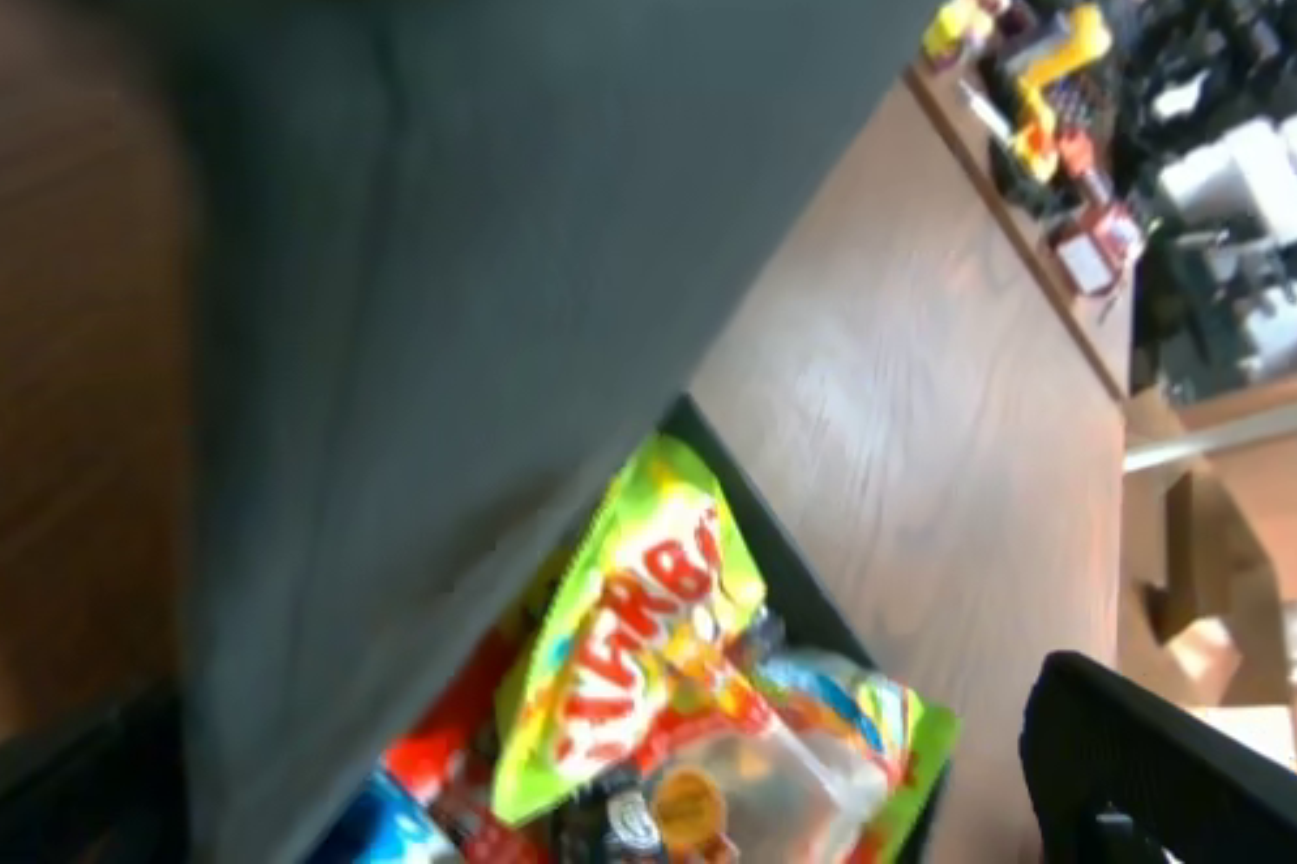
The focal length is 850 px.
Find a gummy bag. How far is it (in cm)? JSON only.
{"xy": [658, 599], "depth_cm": 24.1}
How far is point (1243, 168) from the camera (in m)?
1.16
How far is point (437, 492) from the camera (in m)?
0.21
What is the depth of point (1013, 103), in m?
0.87
